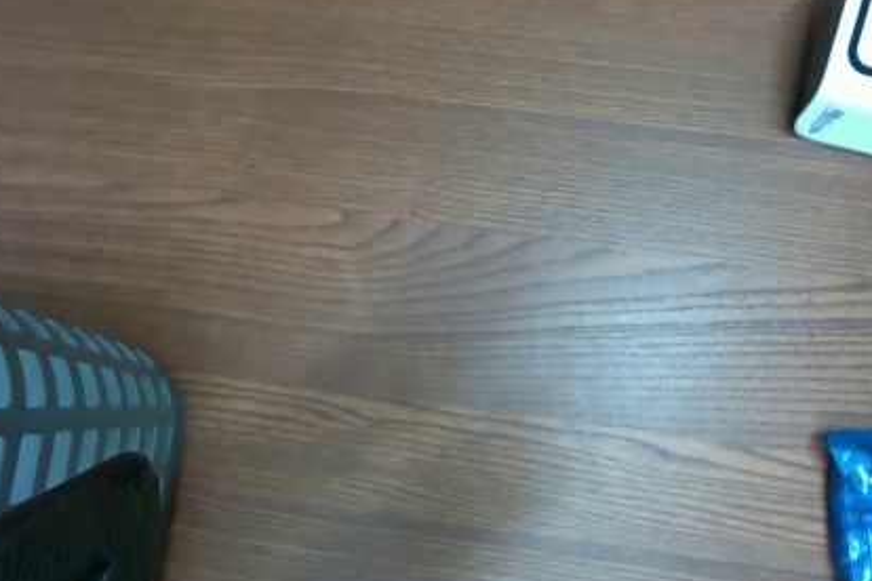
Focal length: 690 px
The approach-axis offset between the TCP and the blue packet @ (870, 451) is 26.3 cm.
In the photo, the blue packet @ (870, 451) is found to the right of the gripper.
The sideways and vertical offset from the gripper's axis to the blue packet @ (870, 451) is 22.9 cm right and 23.2 cm down.
